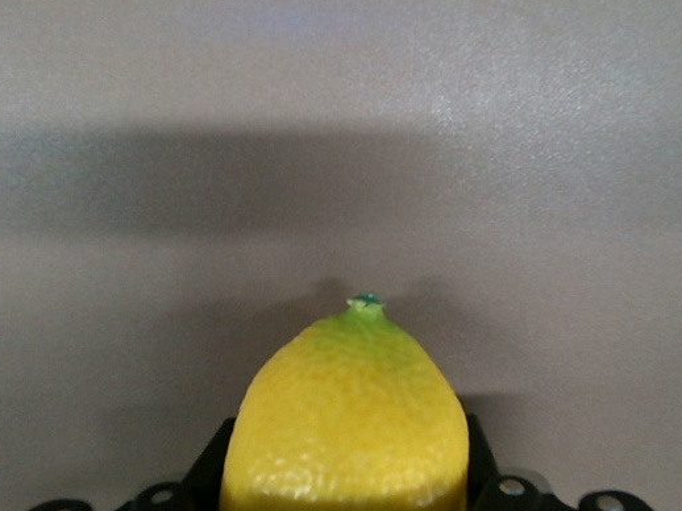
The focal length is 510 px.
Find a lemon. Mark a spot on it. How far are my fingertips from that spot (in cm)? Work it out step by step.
Where the fingertips would meet: at (351, 435), depth ≈ 16.4 cm
Lemon: at (345, 464), depth ≈ 10.2 cm
Ahead = object depth - fingertip depth = 10.2 - 16.4 = -6.2 cm
Right of the fingertips ≈ 0.3 cm
Down from the fingertips ≈ -1.7 cm
Distance = √(ahead² + right² + down²) = √((-6.2)² + 0.3² + (-1.7)²) = 6.4 cm
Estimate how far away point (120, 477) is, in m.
0.167
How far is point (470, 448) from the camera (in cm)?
13.2
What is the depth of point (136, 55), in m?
0.141
